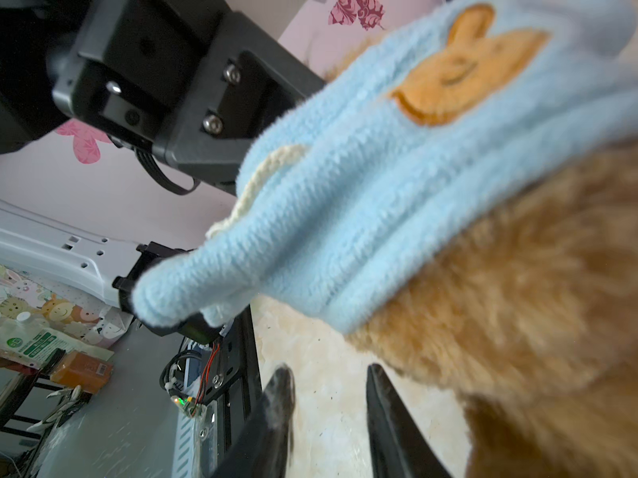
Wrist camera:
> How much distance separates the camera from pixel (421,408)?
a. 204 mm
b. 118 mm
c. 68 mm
a. 204 mm
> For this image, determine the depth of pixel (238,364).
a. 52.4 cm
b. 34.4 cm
b. 34.4 cm
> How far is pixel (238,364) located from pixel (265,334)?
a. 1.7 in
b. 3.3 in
a. 1.7 in
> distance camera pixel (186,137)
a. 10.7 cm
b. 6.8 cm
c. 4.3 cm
a. 10.7 cm
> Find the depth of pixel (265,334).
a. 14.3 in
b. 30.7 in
a. 14.3 in
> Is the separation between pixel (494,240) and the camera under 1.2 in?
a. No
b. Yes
a. No
